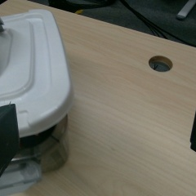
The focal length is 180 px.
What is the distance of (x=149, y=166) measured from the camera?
26.7 cm

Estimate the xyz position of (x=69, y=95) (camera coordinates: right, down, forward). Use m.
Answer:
(-0.028, -0.003, 0.172)

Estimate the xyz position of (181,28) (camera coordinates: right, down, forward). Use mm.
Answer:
(680, -569, 1481)

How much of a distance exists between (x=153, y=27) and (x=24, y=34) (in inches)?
57.61

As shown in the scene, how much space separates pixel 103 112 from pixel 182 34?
1396mm

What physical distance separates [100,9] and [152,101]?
5.276 ft

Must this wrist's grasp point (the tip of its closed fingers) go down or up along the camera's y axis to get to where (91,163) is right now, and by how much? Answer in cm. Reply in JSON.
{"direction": "down", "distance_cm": 9.1}

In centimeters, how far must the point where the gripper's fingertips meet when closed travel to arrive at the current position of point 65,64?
10.3

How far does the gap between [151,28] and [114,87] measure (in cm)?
132.5

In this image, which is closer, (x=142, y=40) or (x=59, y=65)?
(x=59, y=65)

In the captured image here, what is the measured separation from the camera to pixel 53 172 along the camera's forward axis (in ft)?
0.865

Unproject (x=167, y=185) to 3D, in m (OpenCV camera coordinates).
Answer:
(0.096, 0.123, 0.252)

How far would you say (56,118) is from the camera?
0.538 ft

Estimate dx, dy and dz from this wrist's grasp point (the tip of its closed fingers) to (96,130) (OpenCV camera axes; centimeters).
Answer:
(-0.5, 4.8, 18.9)

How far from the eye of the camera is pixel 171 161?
27.1cm

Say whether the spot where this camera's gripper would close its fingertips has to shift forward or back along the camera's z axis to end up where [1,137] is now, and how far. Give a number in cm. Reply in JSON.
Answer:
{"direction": "back", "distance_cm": 4.4}

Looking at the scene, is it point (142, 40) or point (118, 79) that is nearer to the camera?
point (118, 79)

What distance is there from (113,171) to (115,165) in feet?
0.034

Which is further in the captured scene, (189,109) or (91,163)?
(189,109)

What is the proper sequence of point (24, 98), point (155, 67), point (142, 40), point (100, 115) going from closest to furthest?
point (24, 98)
point (100, 115)
point (155, 67)
point (142, 40)

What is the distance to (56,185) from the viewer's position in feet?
0.832

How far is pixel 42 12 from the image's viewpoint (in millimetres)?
276

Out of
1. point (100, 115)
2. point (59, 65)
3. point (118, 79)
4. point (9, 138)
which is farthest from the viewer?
point (118, 79)

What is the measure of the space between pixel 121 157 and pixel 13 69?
0.198 meters

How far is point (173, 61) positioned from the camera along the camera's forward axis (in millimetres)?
390

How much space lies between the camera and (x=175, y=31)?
1.462m

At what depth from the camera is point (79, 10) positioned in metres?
1.688
